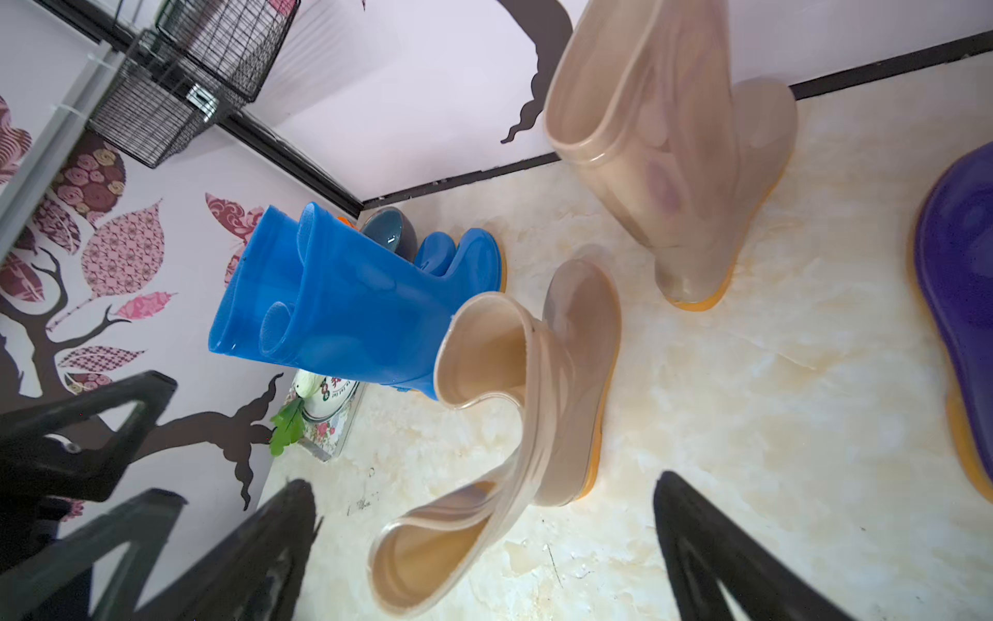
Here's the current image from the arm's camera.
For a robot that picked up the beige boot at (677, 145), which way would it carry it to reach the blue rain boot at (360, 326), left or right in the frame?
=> left
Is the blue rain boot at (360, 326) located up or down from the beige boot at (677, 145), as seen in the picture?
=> down
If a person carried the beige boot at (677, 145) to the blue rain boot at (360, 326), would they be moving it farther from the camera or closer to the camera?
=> farther
